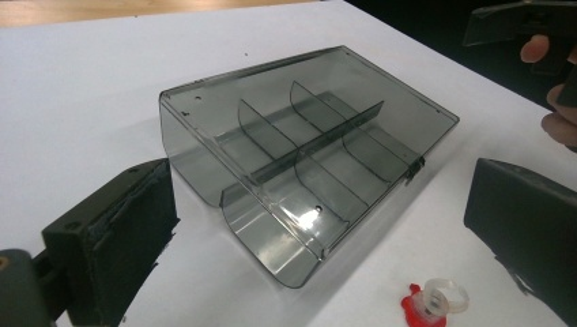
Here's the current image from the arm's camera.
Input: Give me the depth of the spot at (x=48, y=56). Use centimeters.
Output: Roughly 23.5 cm.
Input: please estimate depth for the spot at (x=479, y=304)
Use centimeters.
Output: It's 17.6 cm away.
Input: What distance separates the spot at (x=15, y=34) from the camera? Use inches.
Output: 9.6 in or so.
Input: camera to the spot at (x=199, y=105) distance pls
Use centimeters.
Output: Roughly 18.7 cm.
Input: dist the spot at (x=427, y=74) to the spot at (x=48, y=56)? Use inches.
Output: Somewhere around 16.7 in.
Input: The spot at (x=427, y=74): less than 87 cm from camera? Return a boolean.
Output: True
